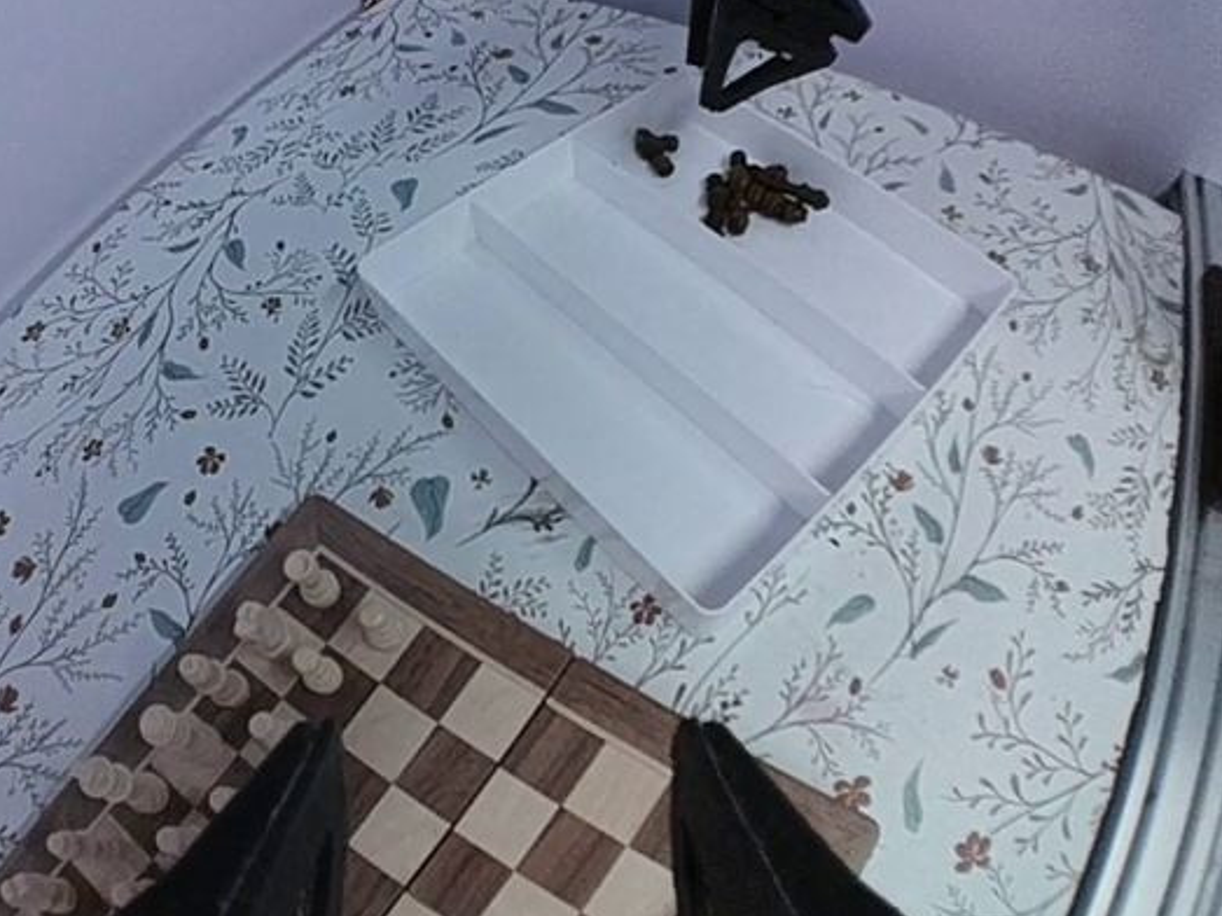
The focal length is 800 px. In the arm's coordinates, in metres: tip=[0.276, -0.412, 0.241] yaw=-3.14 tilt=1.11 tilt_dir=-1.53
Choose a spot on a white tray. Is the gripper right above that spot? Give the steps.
White tray: at (695, 386)
Spot straight below the gripper: (557, 838)
Error right in the image ≈ 0.071 m
Error up in the image ≈ 0.199 m
Image right, in the arm's axes = (cos(yaw), sin(yaw)) = (cos(-3.14), sin(-3.14)) = (-1.000, -0.002)
Image up, in the arm's axes = (-sin(yaw), cos(yaw)) = (0.002, -1.000)
Move = error right * image right + error up * image up = 0.071 * (-1.000, -0.002) + 0.199 * (0.002, -1.000) = (-0.071, -0.199) m
Goal = tip + move = (0.276, -0.412) + (-0.071, -0.199) = (0.205, -0.611) m
Length of the move = sqrt((-0.071)^2 + (-0.199)^2) = 0.211 m
Lined up (within 0.02 m)? 0.211 >= 0.02, so no
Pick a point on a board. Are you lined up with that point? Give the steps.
Board: at (508, 774)
Spot straight below the gripper: (557, 838)
Error right in the image ≈ -0.018 m
Error up in the image ≈ 0.026 m
Image right, in the arm's axes = (cos(yaw), sin(yaw)) = (cos(-3.14), sin(-3.14)) = (-1.000, -0.002)
Image up, in the arm's axes = (-sin(yaw), cos(yaw)) = (0.002, -1.000)
Move = error right * image right + error up * image up = -0.018 * (-1.000, -0.002) + 0.026 * (0.002, -1.000) = (0.018, -0.026) m
Goal = tip + move = (0.276, -0.412) + (0.018, -0.026) = (0.294, -0.438) m
Length of the move = sqrt(0.018^2 + (-0.026)^2) = 0.032 m
Lined up (within 0.02 m)? 0.032 >= 0.02, so no
